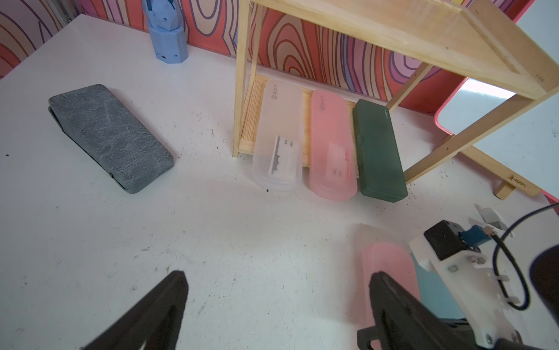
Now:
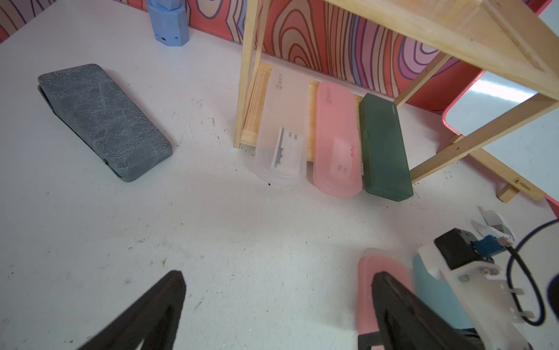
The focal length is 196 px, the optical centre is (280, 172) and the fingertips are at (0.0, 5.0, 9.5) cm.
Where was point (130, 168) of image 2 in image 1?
[135, 180]
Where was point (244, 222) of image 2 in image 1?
[244, 228]
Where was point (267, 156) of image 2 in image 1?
[264, 163]
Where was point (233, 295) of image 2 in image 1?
[235, 298]
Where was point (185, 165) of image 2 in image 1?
[186, 176]
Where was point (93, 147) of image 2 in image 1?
[99, 162]
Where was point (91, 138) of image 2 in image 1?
[98, 154]
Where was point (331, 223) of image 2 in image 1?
[329, 226]
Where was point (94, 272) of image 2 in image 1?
[102, 281]
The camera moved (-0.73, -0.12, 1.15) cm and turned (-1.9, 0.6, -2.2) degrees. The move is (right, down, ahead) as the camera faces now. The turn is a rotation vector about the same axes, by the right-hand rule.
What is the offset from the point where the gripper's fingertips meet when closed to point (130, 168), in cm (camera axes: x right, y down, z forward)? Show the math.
Match in image 1: (135, 180)
Lens distortion: small
With the camera's turn undone = (135, 180) rotated by (1.9, -0.6, 2.2) degrees = (132, 168)
Disparity in x = 132 − 130 = 2 px, too small to triangulate
Estimated depth ≈ 22.6 cm
Right of the camera = (x − centre x) × depth ÷ focal length = (130 − 280) × 22.6 ÷ 196 = -17.3 cm
Down from the camera = (y − centre y) × depth ÷ focal length = (168 − 172) × 22.6 ÷ 196 = -0.5 cm
From the fingertips = (right, down, depth) − fingertips = (-17.3, -0.5, 22.6) − (0.0, 5.0, 9.5) = (-17.3, -5.5, 13.1) cm
Would closing now pinch that exact spot? no
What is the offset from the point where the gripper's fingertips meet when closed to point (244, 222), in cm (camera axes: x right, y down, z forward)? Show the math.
Match in image 1: (244, 228)
Lens distortion: small
With the camera's turn undone = (244, 228) rotated by (1.9, -0.6, 2.2) degrees = (240, 220)
Disparity in x = 240 − 244 = -4 px, too small to triangulate
Estimated depth ≈ 26.3 cm
Right of the camera ≈ -4.9 cm
Down from the camera ≈ 6.4 cm
From the fingertips = (right, down, depth) − fingertips = (-4.9, 6.4, 26.3) − (0.0, 5.0, 9.5) = (-4.9, 1.4, 16.8) cm
Would closing now pinch that exact spot? no
